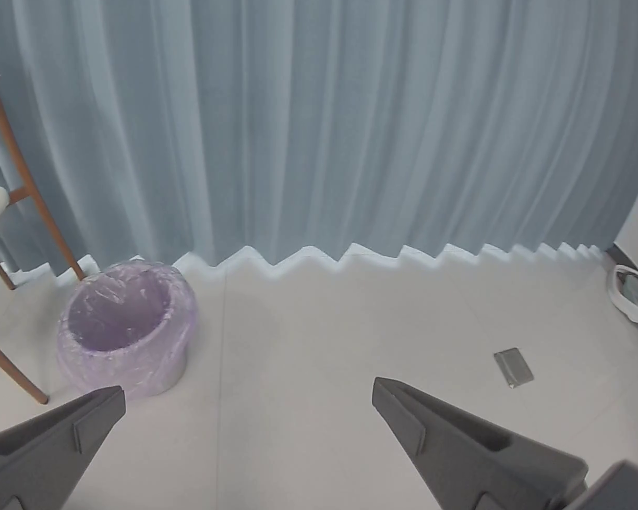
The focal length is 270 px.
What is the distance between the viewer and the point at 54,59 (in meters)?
0.331

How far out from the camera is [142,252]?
2.478ft

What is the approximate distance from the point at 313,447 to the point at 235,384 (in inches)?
8.54

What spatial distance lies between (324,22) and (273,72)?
15.8 cm

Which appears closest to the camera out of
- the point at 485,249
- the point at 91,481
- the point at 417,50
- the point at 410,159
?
the point at 91,481

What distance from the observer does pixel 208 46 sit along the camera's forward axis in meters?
0.443

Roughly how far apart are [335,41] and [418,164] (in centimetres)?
38.6

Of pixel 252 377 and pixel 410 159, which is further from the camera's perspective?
pixel 410 159

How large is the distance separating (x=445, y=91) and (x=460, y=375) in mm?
678

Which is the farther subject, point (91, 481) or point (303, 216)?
point (303, 216)

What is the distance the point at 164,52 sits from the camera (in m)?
0.443

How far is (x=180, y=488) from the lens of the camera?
359 mm

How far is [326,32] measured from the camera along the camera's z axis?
490 millimetres

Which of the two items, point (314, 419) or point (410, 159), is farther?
point (410, 159)

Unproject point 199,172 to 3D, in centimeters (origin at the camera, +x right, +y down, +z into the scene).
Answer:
(-29.2, -21.1, 61.7)

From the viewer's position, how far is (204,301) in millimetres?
716

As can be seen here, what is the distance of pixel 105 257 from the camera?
686 millimetres

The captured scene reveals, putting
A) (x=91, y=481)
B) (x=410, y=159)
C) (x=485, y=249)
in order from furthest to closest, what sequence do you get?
1. (x=485, y=249)
2. (x=410, y=159)
3. (x=91, y=481)

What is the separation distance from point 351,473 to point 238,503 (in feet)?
0.703

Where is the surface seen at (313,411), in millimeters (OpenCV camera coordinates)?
(0, 324, 522)

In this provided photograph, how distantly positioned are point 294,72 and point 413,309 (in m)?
0.658

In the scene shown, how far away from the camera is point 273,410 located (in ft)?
1.687

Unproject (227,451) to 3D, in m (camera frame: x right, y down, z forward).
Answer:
(-0.157, 0.386, 0.434)
